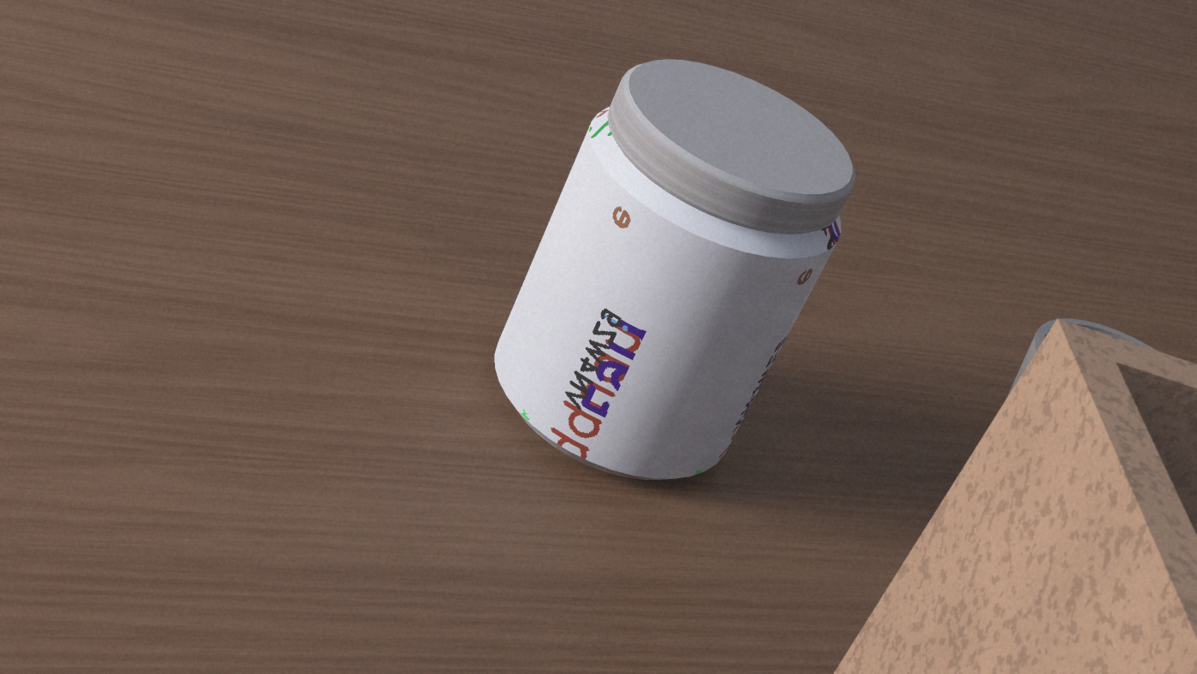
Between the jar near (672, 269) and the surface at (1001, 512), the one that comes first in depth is the surface at (1001, 512).
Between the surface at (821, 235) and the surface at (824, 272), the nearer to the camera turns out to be the surface at (821, 235).
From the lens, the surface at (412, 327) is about 60.2 cm away.
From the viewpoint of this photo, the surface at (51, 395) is 50.6 cm away.
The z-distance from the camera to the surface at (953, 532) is 28.1 cm.
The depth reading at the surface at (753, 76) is 90.2 cm.
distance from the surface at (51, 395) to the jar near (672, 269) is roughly 18.6 cm
